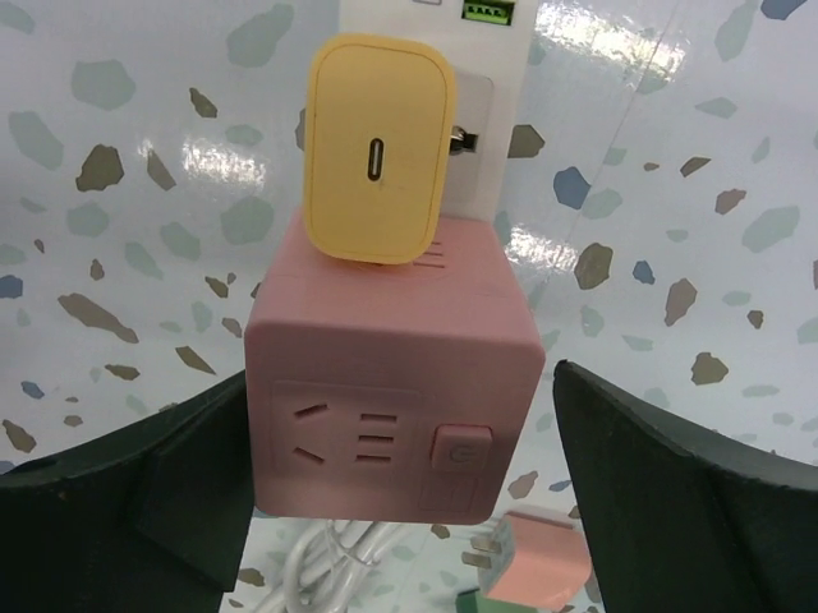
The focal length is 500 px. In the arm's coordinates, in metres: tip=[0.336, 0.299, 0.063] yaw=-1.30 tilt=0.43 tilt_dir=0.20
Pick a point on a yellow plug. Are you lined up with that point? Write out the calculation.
Yellow plug: at (381, 102)
Going straight down, the gripper lands at: (414, 374)
Offset right in the image: about -0.006 m
Offset up in the image: about 0.075 m
Image right, in the arm's axes = (cos(yaw), sin(yaw)) = (cos(-1.30), sin(-1.30)) = (0.267, -0.964)
Image up, in the arm's axes = (-sin(yaw), cos(yaw)) = (0.964, 0.267)
Move = offset right * image right + offset up * image up = -0.006 * (0.267, -0.964) + 0.075 * (0.964, 0.267) = (0.071, 0.026) m
Target = tip + move = (0.336, 0.299) + (0.071, 0.026) = (0.407, 0.325) m
Distance to move = sqrt(0.071^2 + 0.026^2) = 0.076 m
Lined up (within 0.02 m)? 0.076 >= 0.02, so no
